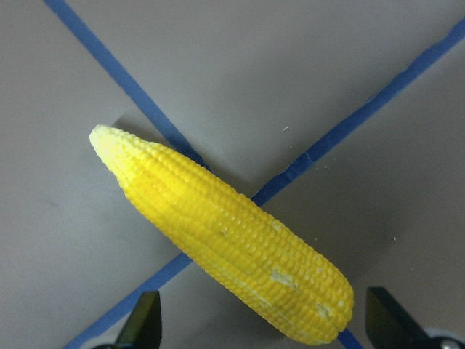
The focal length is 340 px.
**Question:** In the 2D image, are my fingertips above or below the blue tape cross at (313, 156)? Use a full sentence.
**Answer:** In the 2D image, the fingertips are below the blue tape cross at (313, 156).

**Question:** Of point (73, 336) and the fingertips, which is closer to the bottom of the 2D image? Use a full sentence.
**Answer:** Point (73, 336) is nearer the bottom of the 2D image than the fingertips.

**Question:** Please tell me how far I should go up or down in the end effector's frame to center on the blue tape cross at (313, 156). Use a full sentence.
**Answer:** The up/down offset of the blue tape cross at (313, 156) from the tool axis, in the tool frame, is 6.3 cm up.

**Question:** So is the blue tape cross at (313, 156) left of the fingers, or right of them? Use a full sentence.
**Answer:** For alignment with the blue tape cross at (313, 156), the direction of travel is right.

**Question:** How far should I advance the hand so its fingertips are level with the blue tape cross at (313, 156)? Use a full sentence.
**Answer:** Along the gripper's pointing direction, the blue tape cross at (313, 156) lies ahead of the fingertips by 7.0 cm.

